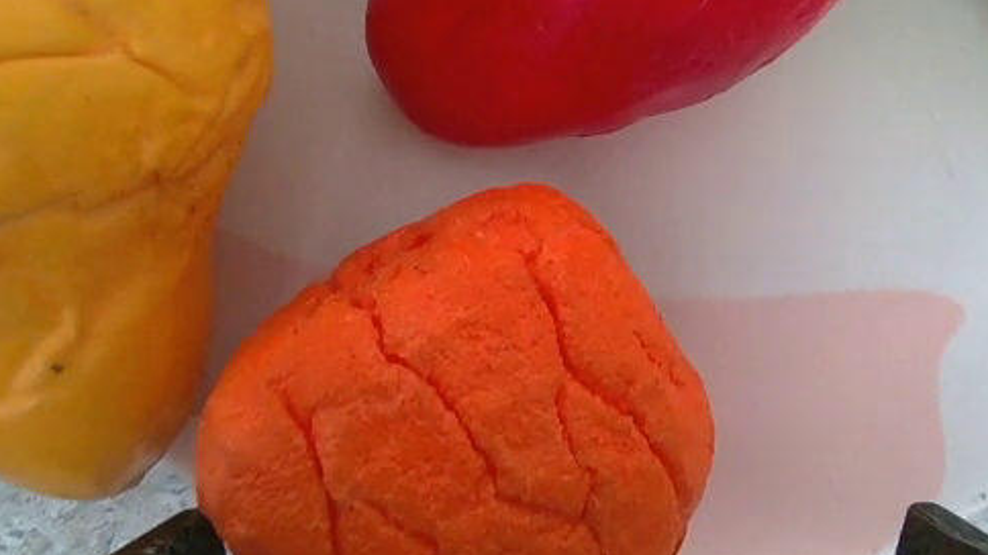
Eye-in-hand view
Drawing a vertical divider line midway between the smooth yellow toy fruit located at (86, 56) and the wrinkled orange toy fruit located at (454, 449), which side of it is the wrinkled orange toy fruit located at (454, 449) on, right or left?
Right.
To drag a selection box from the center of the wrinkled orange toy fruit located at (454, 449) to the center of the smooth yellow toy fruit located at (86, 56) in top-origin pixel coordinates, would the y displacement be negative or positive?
Negative.
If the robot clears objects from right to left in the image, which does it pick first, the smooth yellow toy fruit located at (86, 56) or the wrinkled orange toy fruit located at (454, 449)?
The wrinkled orange toy fruit.
